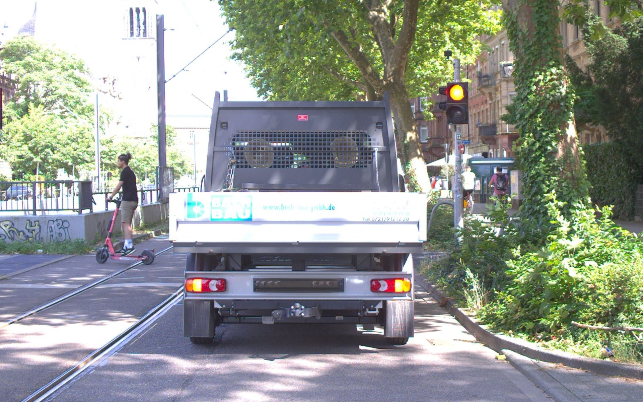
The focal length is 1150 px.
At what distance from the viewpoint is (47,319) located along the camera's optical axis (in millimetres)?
12575

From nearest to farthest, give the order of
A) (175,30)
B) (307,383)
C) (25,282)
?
(307,383) < (25,282) < (175,30)

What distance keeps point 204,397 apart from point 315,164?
156 inches

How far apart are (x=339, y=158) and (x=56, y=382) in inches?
160

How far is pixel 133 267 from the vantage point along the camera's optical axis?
20173 mm

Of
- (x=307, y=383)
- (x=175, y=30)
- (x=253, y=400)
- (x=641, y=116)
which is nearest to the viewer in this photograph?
(x=253, y=400)

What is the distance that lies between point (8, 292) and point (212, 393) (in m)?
8.00

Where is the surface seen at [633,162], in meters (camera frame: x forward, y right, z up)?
(31.94, 8.74, 0.95)

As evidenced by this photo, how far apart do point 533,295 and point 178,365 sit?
10.8 ft

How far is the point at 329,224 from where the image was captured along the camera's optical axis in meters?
9.23

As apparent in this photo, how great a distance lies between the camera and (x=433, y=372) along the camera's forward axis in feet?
30.0

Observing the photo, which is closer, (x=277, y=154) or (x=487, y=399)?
(x=487, y=399)

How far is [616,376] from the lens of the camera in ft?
27.5

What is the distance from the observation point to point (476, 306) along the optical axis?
12.5 m

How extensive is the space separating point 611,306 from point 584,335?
344 mm

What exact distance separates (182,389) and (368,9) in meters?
21.5

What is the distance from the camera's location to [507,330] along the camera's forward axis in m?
10.7

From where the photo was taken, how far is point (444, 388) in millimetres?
8463

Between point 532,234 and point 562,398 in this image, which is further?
point 532,234

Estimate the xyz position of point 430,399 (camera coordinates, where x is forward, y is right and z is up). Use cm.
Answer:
(796, 77, -140)

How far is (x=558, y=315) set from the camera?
32.2 feet

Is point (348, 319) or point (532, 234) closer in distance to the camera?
point (348, 319)

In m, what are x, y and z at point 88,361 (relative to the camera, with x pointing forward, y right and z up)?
(9.55, -1.92, -1.36)
